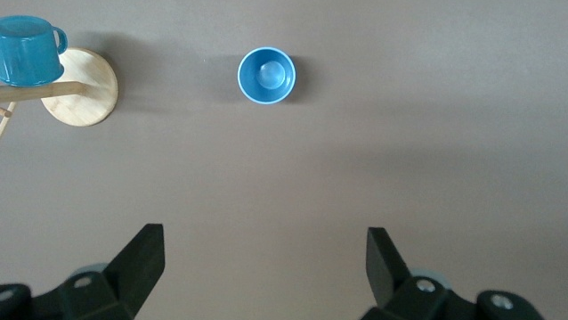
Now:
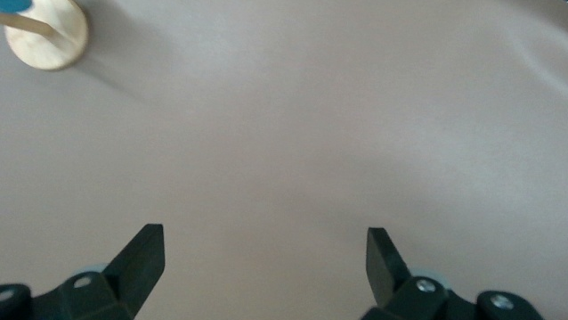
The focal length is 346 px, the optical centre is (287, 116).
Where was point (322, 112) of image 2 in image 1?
[361, 54]
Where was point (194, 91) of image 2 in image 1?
[235, 85]
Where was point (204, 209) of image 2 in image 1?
[289, 187]
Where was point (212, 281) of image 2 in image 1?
[322, 246]
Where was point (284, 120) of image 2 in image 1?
[328, 76]
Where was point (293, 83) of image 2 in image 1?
[323, 38]
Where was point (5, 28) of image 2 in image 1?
[42, 101]
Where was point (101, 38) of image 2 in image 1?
[130, 73]
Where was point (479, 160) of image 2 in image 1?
[524, 36]
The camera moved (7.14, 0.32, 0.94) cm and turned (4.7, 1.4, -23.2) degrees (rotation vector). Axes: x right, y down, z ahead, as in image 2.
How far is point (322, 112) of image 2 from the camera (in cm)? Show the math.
In image 1: (361, 54)
Lens distortion: small
With the camera's turn undone = (361, 54) rotated by (-4.7, -1.4, 23.2) degrees = (364, 114)
Shift in x = 364 - 322 = 42 px
Pixels from centre = 364 - 287 = 77 px
Depth = (focal length * move right - pixels from centre * move ahead) / shift = (346 * 7.14 - 77 * 0.94) / 42 = (2470.44 - 72.38) / 42 = 2398.06 / 42 = 57.1 cm
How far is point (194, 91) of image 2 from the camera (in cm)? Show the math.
In image 1: (235, 85)
Lens distortion: small
With the camera's turn undone = (235, 85) rotated by (-4.7, -1.4, 23.2) degrees = (238, 93)
Shift in x = 238 - 194 = 44 px
Pixels from centre = 238 - 287 = -49 px
Depth = (focal length * move right - pixels from centre * move ahead) / shift = (346 * 7.14 - (-49) * 0.94) / 44 = (2470.44 - (-46.06)) / 44 = 2516.5 / 44 = 57.2 cm
